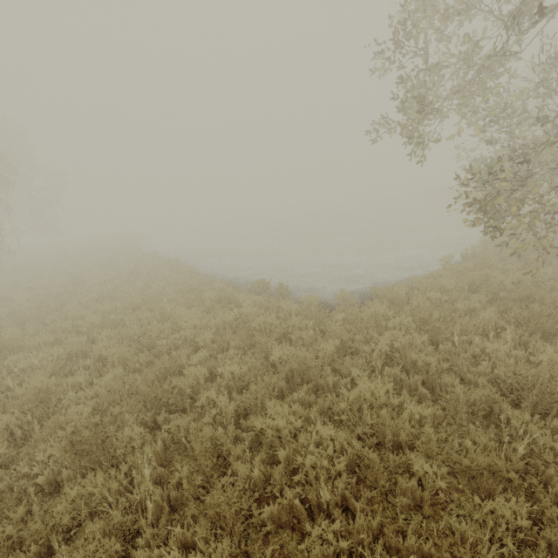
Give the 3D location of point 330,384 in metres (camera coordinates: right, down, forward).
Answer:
(0.82, 1.68, 4.46)

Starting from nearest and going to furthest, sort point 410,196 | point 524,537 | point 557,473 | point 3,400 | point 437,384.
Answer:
1. point 524,537
2. point 557,473
3. point 437,384
4. point 3,400
5. point 410,196

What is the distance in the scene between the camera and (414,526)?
8.63 feet

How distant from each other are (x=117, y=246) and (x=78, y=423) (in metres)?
23.7

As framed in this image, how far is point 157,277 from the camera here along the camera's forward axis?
40.6 feet

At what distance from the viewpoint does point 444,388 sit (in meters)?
4.32

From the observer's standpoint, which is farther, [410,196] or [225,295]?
[410,196]

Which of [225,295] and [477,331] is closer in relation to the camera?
[477,331]

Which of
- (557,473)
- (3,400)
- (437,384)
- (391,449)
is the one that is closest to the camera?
(557,473)

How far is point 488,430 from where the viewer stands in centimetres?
369

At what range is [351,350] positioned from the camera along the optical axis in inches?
213

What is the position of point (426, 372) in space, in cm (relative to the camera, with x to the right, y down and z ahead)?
(262, 166, 494)

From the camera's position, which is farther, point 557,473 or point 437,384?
point 437,384

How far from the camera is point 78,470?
3516 millimetres

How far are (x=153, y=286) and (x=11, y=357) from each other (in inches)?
187

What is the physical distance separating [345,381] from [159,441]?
2912 mm

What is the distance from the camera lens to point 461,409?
3.79 m

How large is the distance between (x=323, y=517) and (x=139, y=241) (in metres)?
34.2

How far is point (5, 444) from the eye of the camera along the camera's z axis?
4.20 meters

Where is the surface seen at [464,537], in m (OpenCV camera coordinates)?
(1.70, 2.37, 2.55)

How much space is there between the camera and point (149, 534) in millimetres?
2822

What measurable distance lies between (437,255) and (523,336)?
26.0ft

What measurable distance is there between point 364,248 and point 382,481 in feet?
46.8
